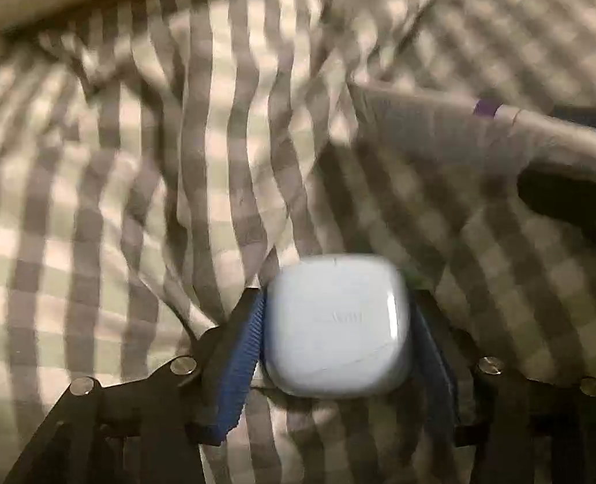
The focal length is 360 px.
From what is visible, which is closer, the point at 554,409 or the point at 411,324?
the point at 554,409

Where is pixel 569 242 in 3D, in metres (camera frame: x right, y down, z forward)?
(0.078, 0.002, 0.081)

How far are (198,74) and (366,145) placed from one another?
6.7 centimetres

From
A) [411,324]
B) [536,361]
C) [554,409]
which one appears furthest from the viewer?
[411,324]

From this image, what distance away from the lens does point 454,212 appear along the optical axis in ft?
0.369

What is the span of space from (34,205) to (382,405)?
123 millimetres

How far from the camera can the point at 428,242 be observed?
0.116 meters

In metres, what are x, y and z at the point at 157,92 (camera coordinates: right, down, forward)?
(-0.052, -0.052, 0.113)

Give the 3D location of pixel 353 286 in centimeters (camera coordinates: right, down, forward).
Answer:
(1.7, 1.4, 10.8)

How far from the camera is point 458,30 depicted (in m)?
0.127

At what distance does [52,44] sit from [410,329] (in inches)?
8.21

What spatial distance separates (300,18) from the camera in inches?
5.61

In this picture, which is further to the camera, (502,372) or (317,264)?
(317,264)

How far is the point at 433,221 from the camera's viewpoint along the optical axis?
4.55 inches

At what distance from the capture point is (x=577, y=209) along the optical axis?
0.231ft

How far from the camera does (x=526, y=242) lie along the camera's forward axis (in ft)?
0.301

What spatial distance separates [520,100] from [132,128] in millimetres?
143

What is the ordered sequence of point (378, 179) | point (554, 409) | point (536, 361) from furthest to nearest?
point (378, 179) > point (536, 361) > point (554, 409)

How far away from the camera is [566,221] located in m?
0.075

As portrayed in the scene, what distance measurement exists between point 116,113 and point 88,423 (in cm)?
10.2

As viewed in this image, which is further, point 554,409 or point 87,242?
point 87,242

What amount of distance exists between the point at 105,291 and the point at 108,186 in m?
0.038

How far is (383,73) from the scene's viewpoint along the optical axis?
0.461ft
